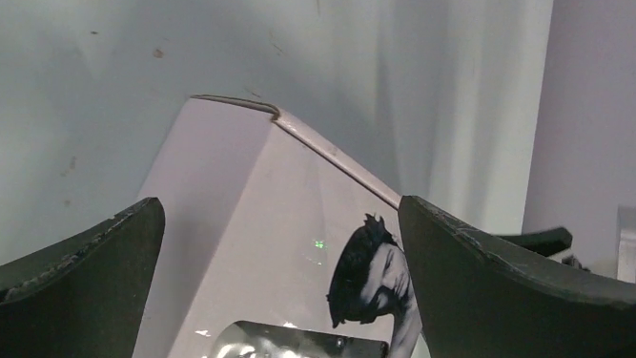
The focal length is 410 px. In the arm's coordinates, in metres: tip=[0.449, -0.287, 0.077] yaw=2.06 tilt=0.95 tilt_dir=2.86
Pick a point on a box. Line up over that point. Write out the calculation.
Box: pixel (279, 209)
Where the gripper would land: (279, 204)
Error right in the image ~ -0.001 m
Error up in the image ~ 0.000 m
Image right, in the arm's axes = (cos(yaw), sin(yaw)) = (cos(2.06), sin(2.06)) = (-0.470, 0.883)
Image up, in the arm's axes = (-sin(yaw), cos(yaw)) = (-0.883, -0.470)
Move = error right * image right + error up * image up = -0.001 * (-0.470, 0.883) + 0.000 * (-0.883, -0.470) = (0.000, -0.001) m
Goal = tip + move = (0.449, -0.287) + (0.000, -0.001) = (0.449, -0.288) m
Length of the move = sqrt(0.000**2 + (-0.001)**2) = 0.001 m
Lined up already (within 0.02 m)? 0.001 < 0.02, so yes
